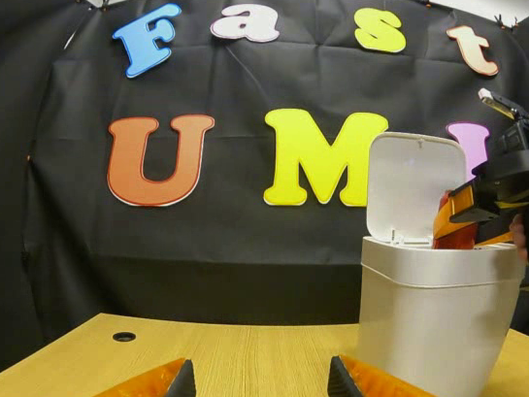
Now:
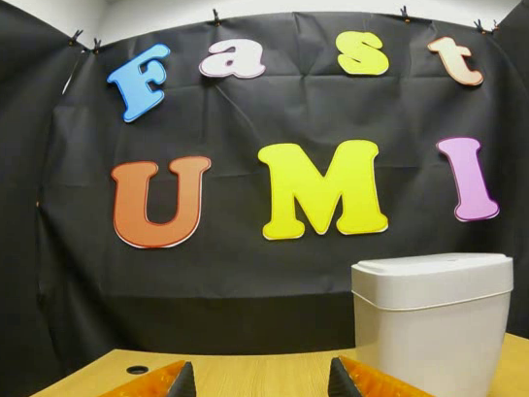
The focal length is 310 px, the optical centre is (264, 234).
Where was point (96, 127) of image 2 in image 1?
[97, 82]
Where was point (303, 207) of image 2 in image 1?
[307, 174]
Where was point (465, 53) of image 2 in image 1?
[483, 44]
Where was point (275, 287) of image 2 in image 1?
[272, 255]
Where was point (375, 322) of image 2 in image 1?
[387, 298]
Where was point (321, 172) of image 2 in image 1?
[329, 140]
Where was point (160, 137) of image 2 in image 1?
[163, 94]
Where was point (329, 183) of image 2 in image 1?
[336, 153]
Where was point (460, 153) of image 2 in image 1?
[469, 139]
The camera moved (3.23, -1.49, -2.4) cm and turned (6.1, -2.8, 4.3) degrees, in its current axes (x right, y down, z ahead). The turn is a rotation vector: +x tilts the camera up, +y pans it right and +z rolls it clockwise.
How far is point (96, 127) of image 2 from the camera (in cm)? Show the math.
Match in image 1: (97, 82)
Lens distortion: too large to triangulate
Depth by eye ≈ 76.3 cm
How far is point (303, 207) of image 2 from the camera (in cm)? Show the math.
Match in image 1: (307, 174)
Lens distortion: too large to triangulate
Depth by eye ≈ 73.9 cm
